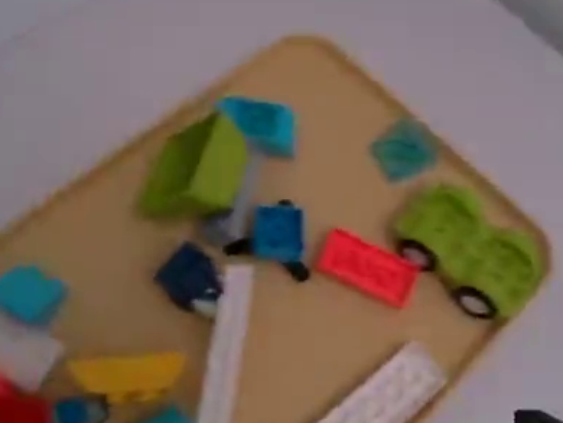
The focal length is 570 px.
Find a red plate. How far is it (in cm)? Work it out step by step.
Location: (367, 269)
Edge pixels: (320, 246), (413, 289)
Span in the image = sqrt((413 - 320)^2 + (289 - 246)^2) = 102 px
True span ≈ 6.8 cm
Depth = focal length * true span / span in the image = 570 * 6.8 / 102 = 38.0 cm
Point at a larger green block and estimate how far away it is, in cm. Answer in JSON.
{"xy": [198, 166], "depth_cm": 35.7}
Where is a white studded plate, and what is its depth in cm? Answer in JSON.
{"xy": [378, 410], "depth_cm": 34.0}
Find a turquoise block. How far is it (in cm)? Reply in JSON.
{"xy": [259, 123], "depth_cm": 40.0}
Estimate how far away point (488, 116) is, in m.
0.456
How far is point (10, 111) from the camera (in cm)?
41.3
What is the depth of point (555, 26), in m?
0.505
